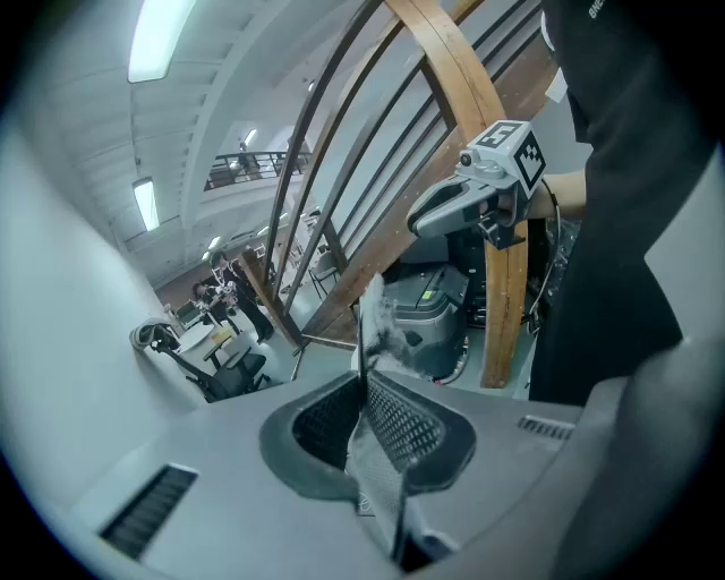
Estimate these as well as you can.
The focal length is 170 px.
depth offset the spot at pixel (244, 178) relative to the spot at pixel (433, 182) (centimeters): 254.8
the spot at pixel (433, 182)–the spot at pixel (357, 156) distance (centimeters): 35.8
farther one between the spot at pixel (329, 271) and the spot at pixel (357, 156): spot at pixel (329, 271)
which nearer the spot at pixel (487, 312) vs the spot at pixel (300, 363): spot at pixel (487, 312)
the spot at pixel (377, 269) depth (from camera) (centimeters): 104.0
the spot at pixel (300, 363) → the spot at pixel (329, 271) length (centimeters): 157.7
